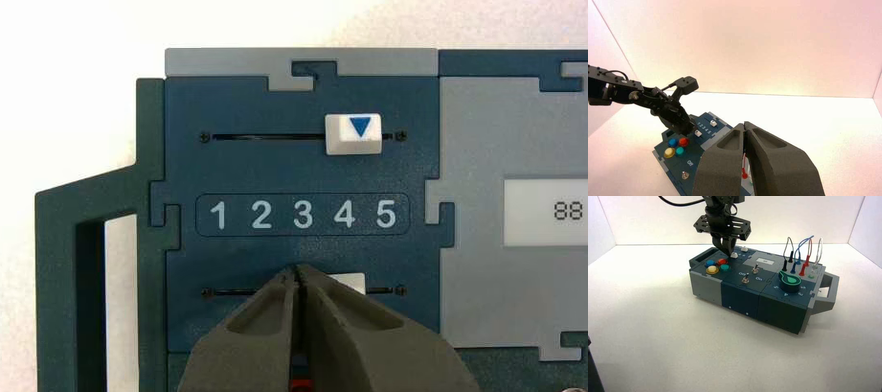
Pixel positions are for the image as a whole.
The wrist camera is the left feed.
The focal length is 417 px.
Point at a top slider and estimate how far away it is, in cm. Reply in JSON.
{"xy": [354, 135], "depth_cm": 13.7}
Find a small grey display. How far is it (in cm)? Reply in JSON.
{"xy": [569, 213], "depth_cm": 15.4}
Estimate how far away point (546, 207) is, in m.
0.154
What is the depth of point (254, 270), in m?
0.151
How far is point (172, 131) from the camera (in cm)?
15.2
